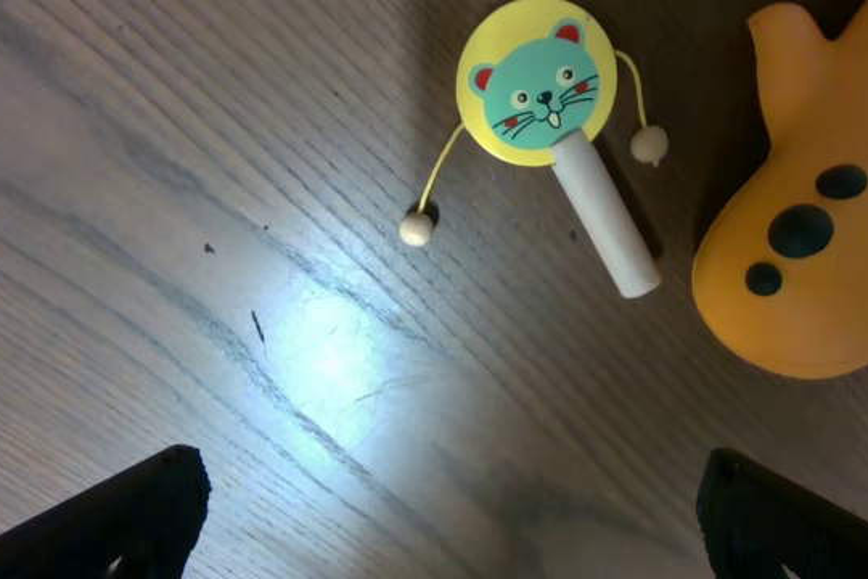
Relative to the gripper, the rattle @ [539, 79] is on the right.
Relative to where the gripper currently aims, the orange toy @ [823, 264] lies 3.7 inches to the right and 0.8 inches up.
The up/down offset of the rattle @ [539, 79] from the tool axis, in the gripper frame, is 2.3 inches up.
To be level with the rattle @ [539, 79], the gripper must still advance 4.2 inches.
